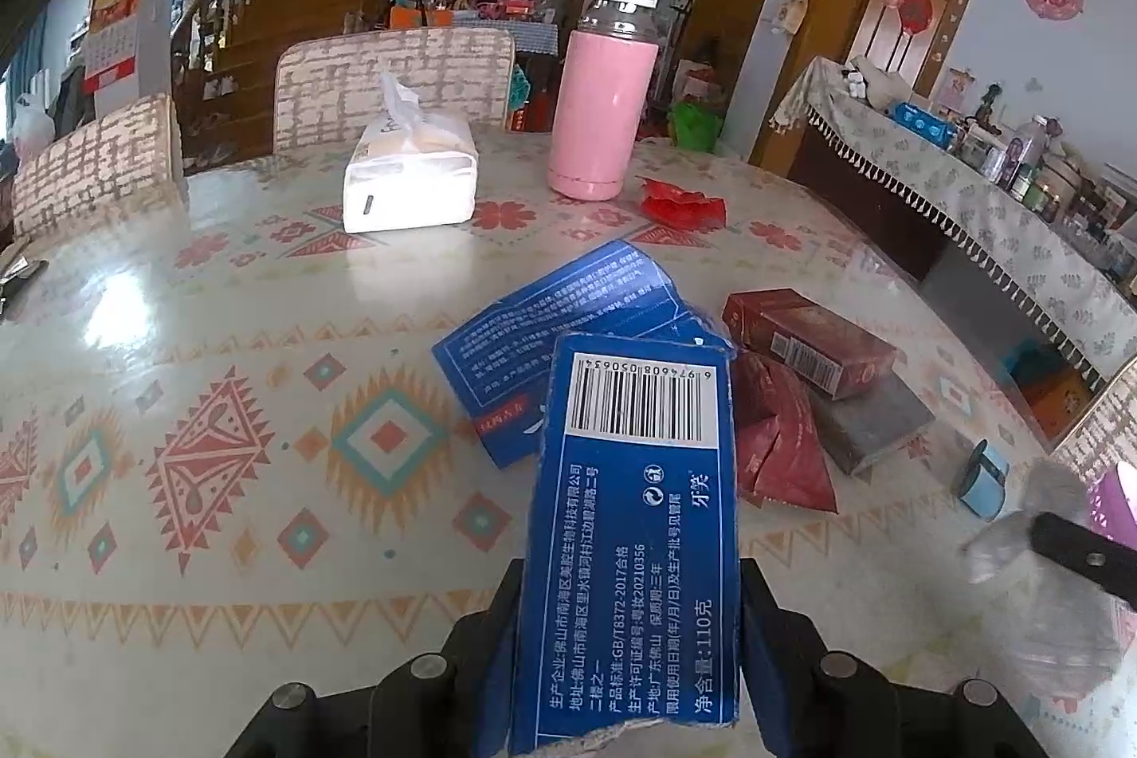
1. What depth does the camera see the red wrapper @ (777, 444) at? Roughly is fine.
approximately 191 millimeters
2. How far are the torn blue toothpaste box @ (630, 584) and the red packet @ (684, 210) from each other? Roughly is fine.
approximately 355 millimeters
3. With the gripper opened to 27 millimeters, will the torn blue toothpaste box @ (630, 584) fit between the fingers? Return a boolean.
false
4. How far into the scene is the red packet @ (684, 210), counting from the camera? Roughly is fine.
approximately 371 millimeters
